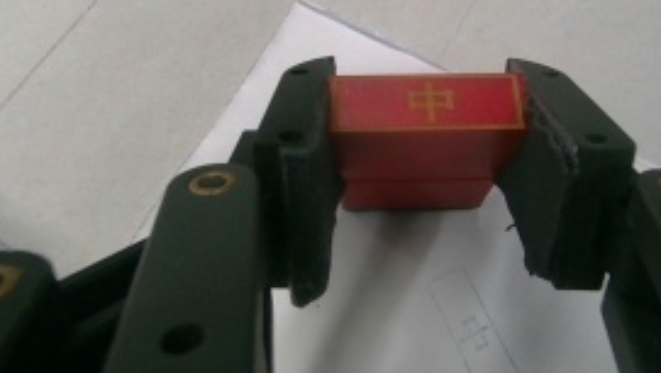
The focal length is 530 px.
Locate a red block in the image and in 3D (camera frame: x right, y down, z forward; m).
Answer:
(425, 142), at (0.018, -0.008, 0.096)

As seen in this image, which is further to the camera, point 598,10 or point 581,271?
point 598,10

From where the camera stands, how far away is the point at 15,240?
5.21 inches

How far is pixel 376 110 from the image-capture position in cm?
9.5

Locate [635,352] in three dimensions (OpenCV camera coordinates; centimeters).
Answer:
(4.3, 2.3, 7.2)

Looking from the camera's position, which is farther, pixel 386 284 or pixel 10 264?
pixel 386 284

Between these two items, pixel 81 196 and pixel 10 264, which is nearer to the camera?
pixel 10 264

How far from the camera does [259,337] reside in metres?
0.059

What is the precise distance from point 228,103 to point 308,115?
0.054m

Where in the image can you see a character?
(481, 340)

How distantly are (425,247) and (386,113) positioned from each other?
0.040m

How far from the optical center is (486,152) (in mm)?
99

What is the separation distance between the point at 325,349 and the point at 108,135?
7.6cm

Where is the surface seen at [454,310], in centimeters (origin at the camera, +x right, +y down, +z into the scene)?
(2.8, 2.8, 11.7)

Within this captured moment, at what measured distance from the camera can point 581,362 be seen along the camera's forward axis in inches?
4.38

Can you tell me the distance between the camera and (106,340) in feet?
0.233

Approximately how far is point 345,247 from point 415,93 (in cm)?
4.3

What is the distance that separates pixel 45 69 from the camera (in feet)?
0.478

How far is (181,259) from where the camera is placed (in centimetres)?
6.5
